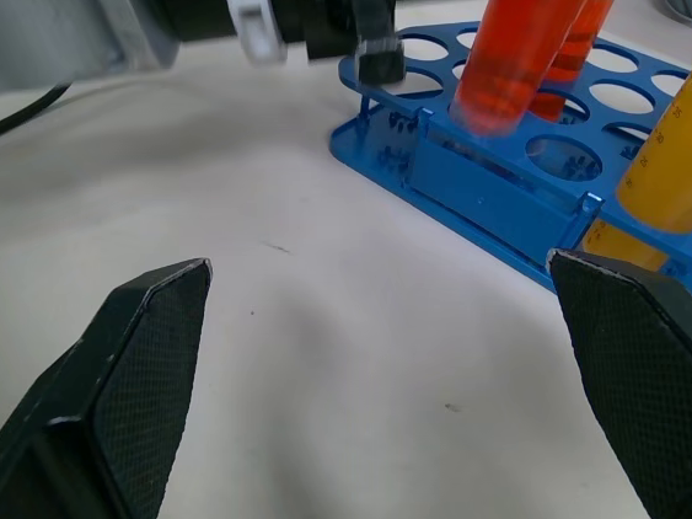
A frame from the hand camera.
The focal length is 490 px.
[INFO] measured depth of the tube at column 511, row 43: 6.4 inches
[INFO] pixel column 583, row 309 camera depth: 3.5 inches
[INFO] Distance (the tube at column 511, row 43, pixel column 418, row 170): 2.3 inches
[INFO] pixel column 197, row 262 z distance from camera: 3.8 inches
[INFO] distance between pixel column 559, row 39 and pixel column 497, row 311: 3.8 inches
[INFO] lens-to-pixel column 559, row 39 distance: 6.5 inches
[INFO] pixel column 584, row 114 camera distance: 8.3 inches
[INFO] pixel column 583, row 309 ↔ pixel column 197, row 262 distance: 2.9 inches
